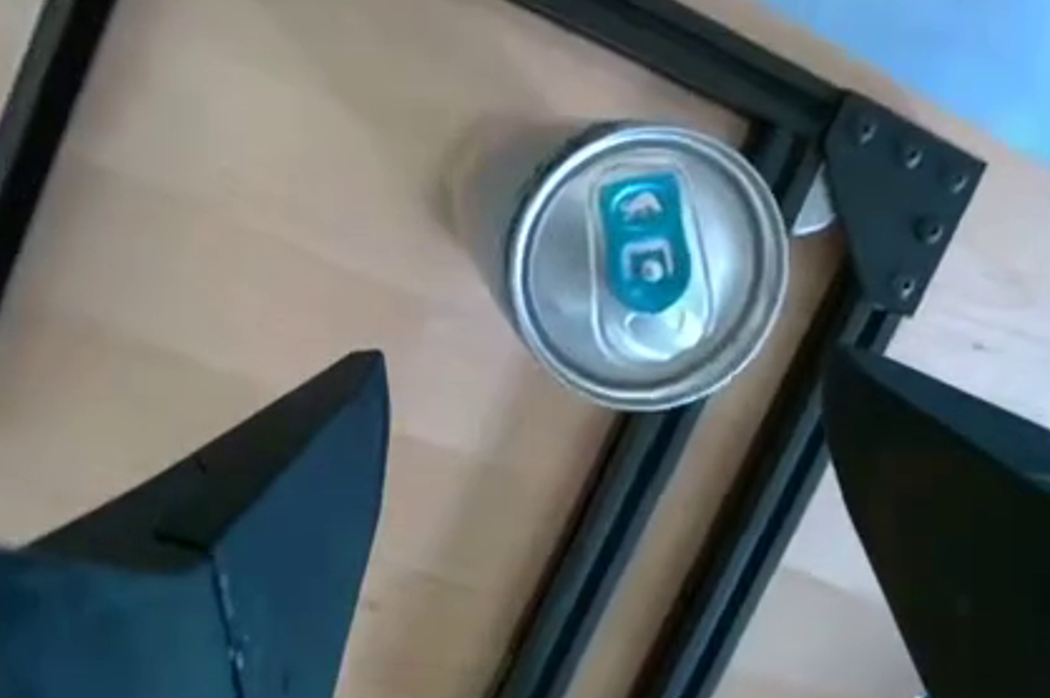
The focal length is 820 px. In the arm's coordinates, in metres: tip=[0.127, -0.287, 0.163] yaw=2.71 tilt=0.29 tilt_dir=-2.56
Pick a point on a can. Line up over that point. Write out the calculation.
Can: pixel (621, 214)
Spot straight below the gripper: (554, 349)
Error right in the image ≈ 0.011 m
Error up in the image ≈ 0.023 m
Image right, in the arm's axes = (cos(yaw), sin(yaw)) = (cos(2.71), sin(2.71)) = (-0.908, 0.418)
Image up, in the arm's axes = (-sin(yaw), cos(yaw)) = (-0.418, -0.908)
Move = error right × image right + error up × image up = 0.011 × (-0.908, 0.418) + 0.023 × (-0.418, -0.908) = (-0.020, -0.016) m
Target = tip + move = (0.127, -0.287) + (-0.020, -0.016) = (0.107, -0.303) m
Distance to move = √((-0.020)² + (-0.016)²) = 0.026 m
Lined up already (within 0.02 m)? 0.026 ≥ 0.02, so no
